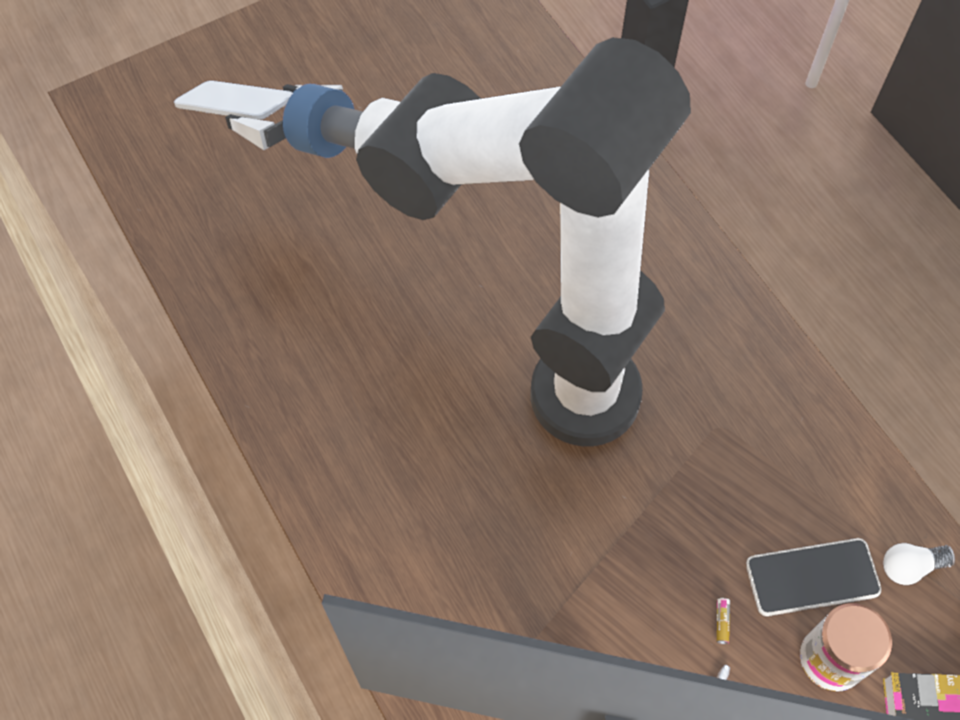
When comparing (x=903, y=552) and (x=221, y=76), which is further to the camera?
(x=221, y=76)

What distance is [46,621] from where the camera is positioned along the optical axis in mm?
2324

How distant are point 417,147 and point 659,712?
0.600m

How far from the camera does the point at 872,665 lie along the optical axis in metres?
1.274

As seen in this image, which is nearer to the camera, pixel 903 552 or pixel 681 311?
pixel 903 552

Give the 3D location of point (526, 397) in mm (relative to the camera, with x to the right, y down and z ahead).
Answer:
(60, 48, 1537)

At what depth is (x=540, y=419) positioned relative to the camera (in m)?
1.505

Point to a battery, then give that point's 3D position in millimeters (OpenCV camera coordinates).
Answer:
(723, 621), at (282, 303, 1392)

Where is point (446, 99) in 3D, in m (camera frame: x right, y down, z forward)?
(-0.035, -0.273, 1.259)

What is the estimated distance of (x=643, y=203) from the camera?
113.4cm

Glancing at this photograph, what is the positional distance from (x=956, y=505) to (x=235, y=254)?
1.576 metres

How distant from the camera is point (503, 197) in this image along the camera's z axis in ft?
5.489

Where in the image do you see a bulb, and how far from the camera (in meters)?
[915, 561], 1.389 meters

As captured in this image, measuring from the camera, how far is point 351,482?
1.487 metres

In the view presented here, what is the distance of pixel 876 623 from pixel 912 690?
0.363 ft

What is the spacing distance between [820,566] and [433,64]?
0.902 m

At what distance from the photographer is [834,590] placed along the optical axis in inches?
55.65

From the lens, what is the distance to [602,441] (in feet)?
4.899

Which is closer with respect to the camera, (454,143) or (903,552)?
(454,143)
